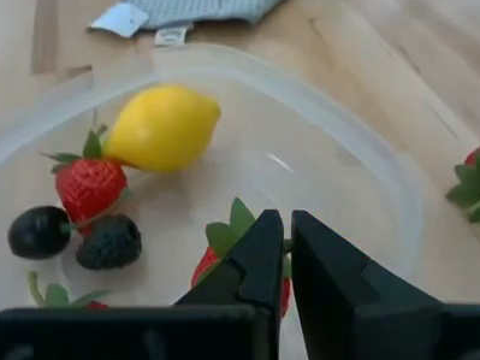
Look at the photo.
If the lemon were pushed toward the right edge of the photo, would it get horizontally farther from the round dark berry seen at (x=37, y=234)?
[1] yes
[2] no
[1]
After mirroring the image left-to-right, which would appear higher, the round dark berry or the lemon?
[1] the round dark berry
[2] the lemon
[2]
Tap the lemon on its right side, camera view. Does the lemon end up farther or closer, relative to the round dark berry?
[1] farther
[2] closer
[2]
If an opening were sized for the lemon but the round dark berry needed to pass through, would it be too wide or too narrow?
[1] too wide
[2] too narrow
[1]
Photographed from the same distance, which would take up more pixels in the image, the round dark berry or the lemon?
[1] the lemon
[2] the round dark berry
[1]
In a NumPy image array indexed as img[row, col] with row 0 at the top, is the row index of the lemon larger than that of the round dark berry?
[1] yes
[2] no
[2]
